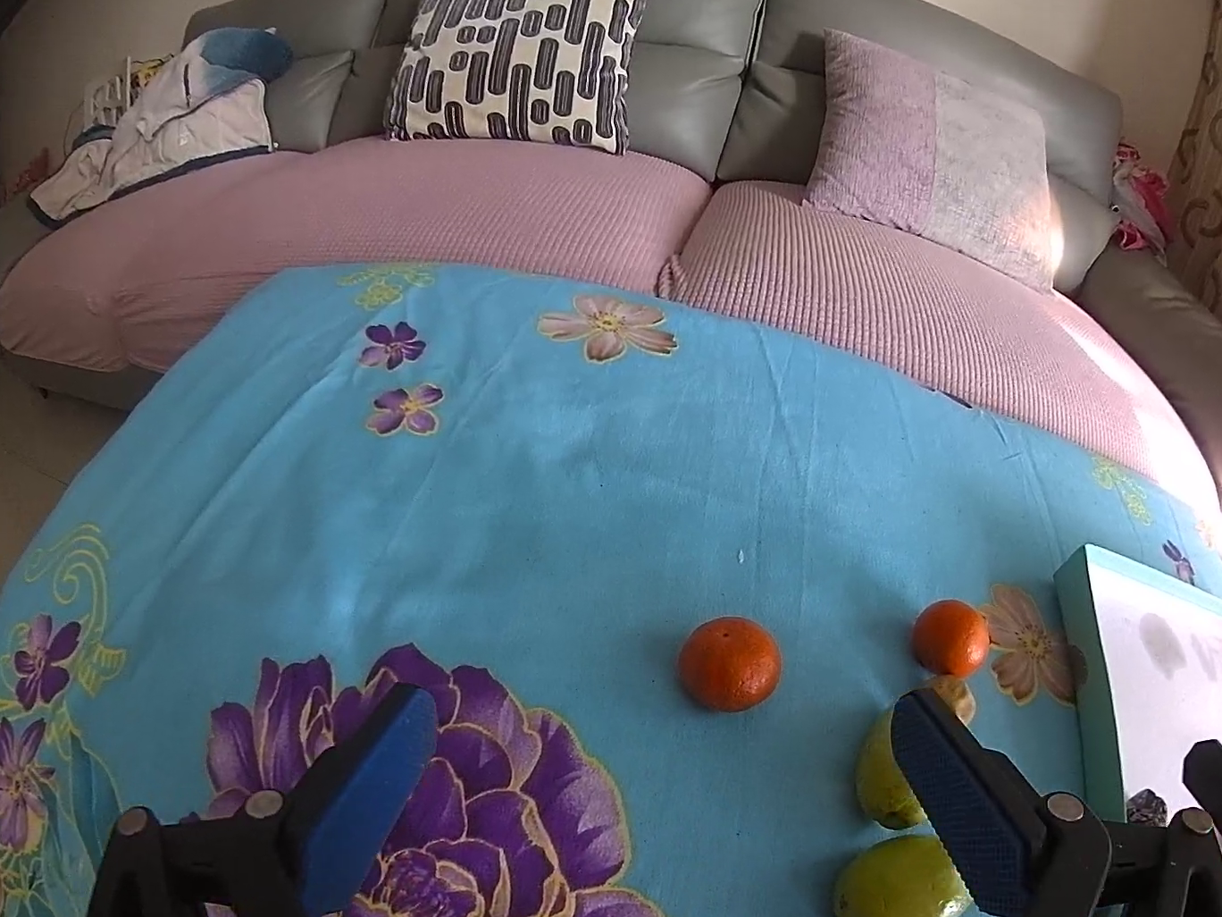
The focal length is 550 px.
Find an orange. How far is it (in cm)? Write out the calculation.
Pixel: (730, 662)
Endpoints: (677, 664), (782, 664)
Apparent span = 782 - 677 = 105 px
True span: about 3.7 cm
Depth = focal length * true span / apparent span = 550 * 3.7 / 105 = 19.4 cm
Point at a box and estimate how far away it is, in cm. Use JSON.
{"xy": [1088, 701], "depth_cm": 19.9}
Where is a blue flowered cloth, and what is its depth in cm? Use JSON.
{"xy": [517, 505], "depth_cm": 23.4}
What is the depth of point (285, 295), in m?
0.307
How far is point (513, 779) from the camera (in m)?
0.161
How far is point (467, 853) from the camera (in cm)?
14.2
